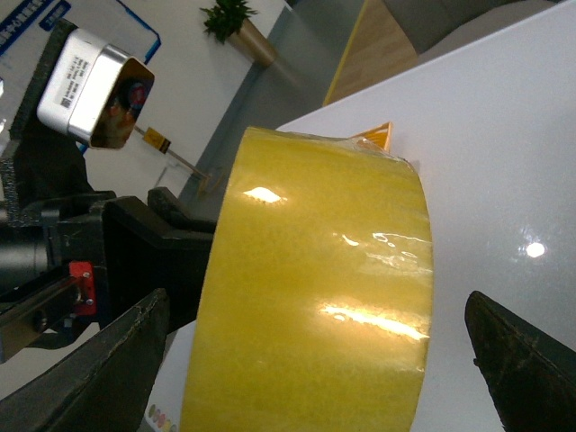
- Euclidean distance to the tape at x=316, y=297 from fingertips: 3 centimetres
